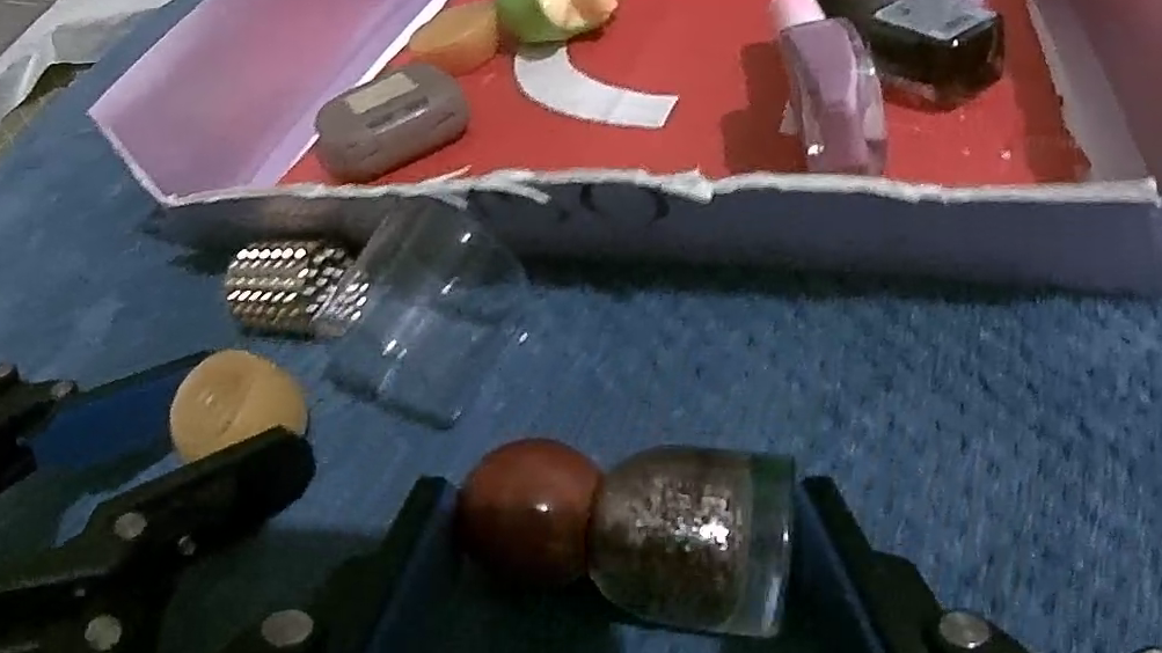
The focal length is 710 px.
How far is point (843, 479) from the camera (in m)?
0.13
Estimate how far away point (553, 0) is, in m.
0.24
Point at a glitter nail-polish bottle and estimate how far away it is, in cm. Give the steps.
Position in the image: (693, 529)
Opposite edges: (590, 528), (790, 549)
Span in pixels = sqrt((790 - 590)^2 + (549 - 528)^2) = 201 px
True span ≈ 3.1 cm
Distance from the camera = focal length * true span / span in pixels = 710 * 3.1 / 201 = 11.0 cm
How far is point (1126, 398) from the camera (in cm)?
12.2
